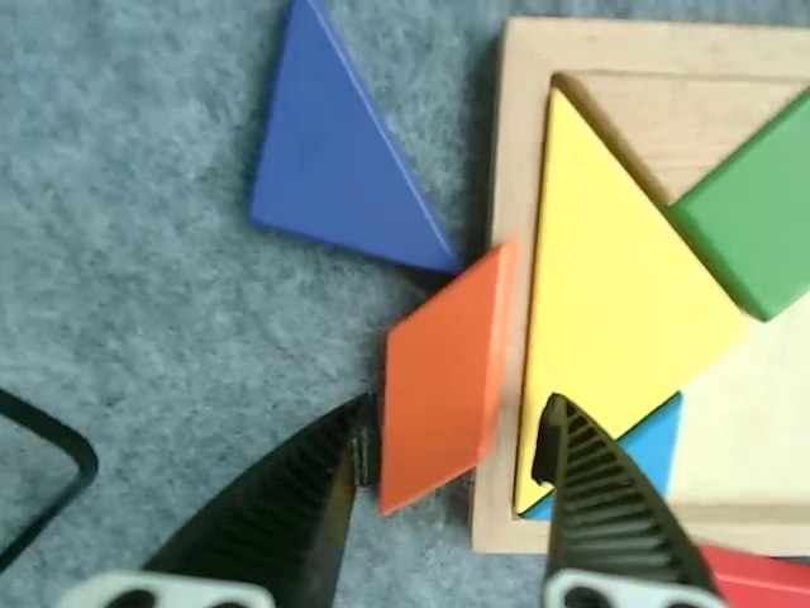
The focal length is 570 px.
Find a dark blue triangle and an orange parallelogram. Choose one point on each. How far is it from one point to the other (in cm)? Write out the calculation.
Dark blue triangle: pixel (336, 166), depth ≈ 11.3 cm
Orange parallelogram: pixel (443, 367), depth ≈ 11.8 cm
Gap across the image ≈ 4.6 cm
Depth gap = 11.8 − 11.3 = 0.5 cm
Distance = √(gap across the image² + depth gap²) = √(4.6² + 0.5²) = 4.6 cm
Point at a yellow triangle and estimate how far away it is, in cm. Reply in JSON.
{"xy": [608, 305], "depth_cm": 12.2}
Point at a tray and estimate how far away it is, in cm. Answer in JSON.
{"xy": [506, 152], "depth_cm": 11.3}
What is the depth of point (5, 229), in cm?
12.3
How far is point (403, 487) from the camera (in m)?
0.13
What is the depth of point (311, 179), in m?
0.11
